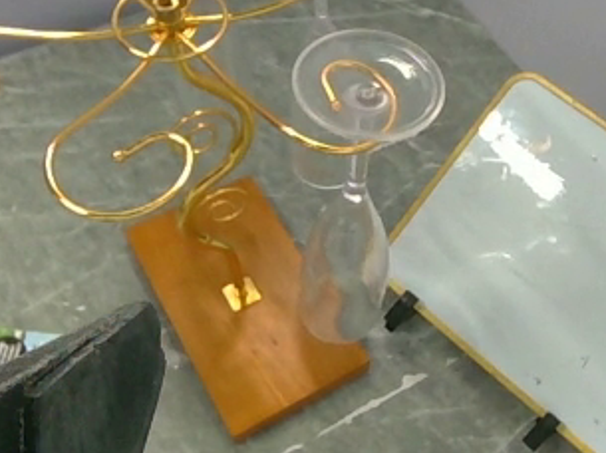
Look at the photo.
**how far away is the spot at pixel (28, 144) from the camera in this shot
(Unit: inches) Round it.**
31 inches

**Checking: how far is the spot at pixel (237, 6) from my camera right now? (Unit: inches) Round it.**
34 inches

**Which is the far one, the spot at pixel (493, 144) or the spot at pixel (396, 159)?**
The spot at pixel (396, 159)

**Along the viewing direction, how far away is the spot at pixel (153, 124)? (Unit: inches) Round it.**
31 inches

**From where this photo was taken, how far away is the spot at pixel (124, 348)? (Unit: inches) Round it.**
5 inches

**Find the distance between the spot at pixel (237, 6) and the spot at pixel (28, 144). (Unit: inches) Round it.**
10 inches

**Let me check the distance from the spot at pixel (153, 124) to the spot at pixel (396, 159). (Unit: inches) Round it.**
9 inches

